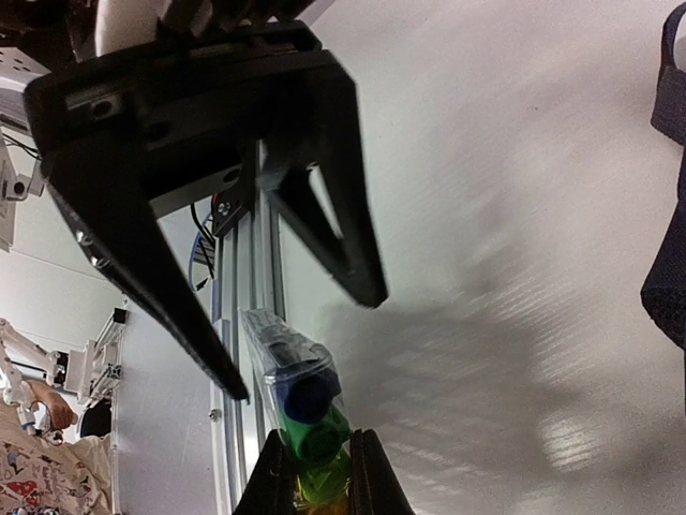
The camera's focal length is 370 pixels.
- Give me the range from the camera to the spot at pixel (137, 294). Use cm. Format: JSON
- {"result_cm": 8.8}
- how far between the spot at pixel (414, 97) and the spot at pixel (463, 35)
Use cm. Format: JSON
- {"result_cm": 5.9}
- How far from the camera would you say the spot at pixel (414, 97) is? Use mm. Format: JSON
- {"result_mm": 233}
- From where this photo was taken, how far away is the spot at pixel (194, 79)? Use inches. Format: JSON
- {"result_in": 3.7}
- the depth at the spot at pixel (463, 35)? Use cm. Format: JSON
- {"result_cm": 21.3}
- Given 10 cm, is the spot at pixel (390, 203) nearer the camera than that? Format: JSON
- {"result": false}
